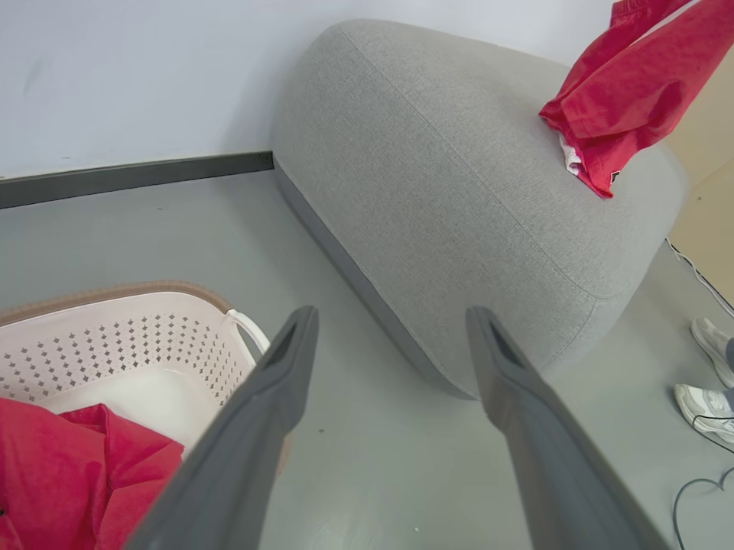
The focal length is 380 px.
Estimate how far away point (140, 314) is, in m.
0.36
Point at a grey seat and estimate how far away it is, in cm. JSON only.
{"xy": [446, 208], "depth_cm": 43.6}
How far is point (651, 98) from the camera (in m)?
0.41
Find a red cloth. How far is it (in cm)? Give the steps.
Pixel: (635, 81)
Edges: (597, 38), (689, 103)
Apparent span = √((689 − 597)² + (103 − 38)²) = 113 px
Actual span ≈ 13.2 cm
Depth = focal length × actual span ÷ apparent span = 380 × 13.2 ÷ 113 = 44.4 cm
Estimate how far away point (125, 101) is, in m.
0.46
